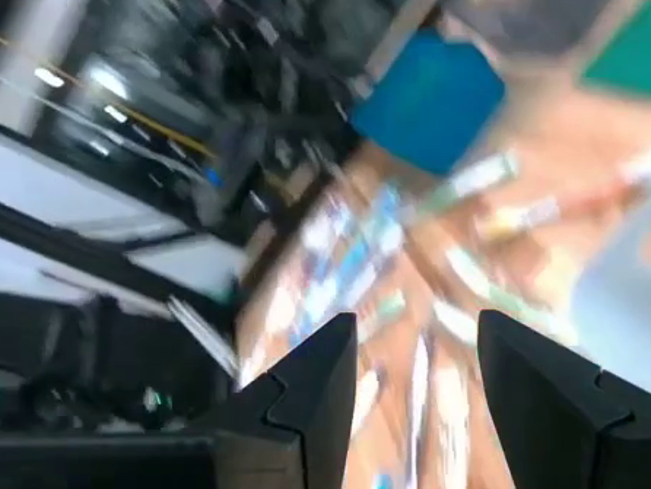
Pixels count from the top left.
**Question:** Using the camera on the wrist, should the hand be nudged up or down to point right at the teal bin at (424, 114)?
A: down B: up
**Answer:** B

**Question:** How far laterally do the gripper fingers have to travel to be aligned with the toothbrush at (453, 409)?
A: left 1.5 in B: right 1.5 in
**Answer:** B

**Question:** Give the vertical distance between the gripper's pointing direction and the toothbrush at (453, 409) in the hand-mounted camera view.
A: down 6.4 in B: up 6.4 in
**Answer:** A

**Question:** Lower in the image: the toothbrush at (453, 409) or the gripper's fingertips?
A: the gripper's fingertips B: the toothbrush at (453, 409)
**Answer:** B

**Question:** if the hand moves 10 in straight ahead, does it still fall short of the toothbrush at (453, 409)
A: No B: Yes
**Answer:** A

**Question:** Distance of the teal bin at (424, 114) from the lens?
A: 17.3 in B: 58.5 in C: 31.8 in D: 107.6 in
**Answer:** A

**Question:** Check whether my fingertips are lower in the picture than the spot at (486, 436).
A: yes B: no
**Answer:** B

